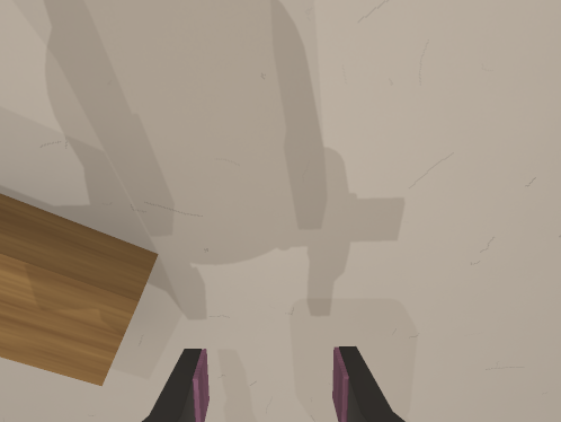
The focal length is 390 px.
The camera sees the spot at <310, 399> at a depth of 16.3cm.
The image puts the block located at <24, 283> at a depth of 10.1cm.
In camera coordinates, the spot at <448, 82> has a depth of 10.9cm.
From the camera's viewpoint, the closer of the spot at <41, 116> and the spot at <249, 319> is the spot at <41, 116>.
distance from the block located at <24, 283> to the spot at <373, 146> is roughly 10.3cm
The actual distance between the spot at <448, 82> and the spot at <249, 319> is close to 9.9cm.
The camera sees the spot at <404, 107> at a depth of 11.1cm.
